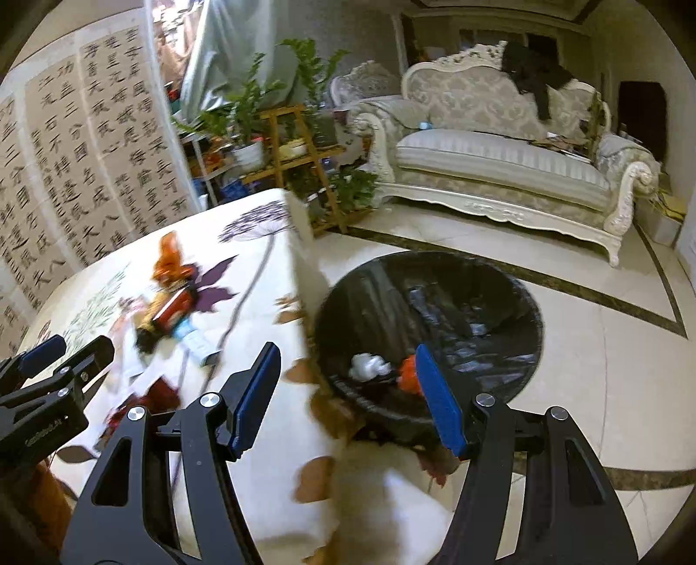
Please determine whether the point at (311, 123) is closer to the camera than the point at (429, 342).
No

If you measured straight from the point at (311, 123) to the point at (156, 393) with a ruler, what would you get? Use cm. No need to be exact. Just the number.
132

What's the camera depth reading for the point at (156, 393)? Use cm. No need to be exact. Just the number.
15

Quick one: depth of the point at (490, 215)? Use cm. No need to be exact. Just the number.
133

Estimate depth: the point at (534, 197). Use cm. No need to be exact. Just the number.
111

distance from camera to the point at (370, 197)? Use cm. No need to be exact. Just the number.
140

How much distance lies between the point at (370, 197) and the point at (429, 342), point to point? Use cm. No need to be exact. Just the number.
119

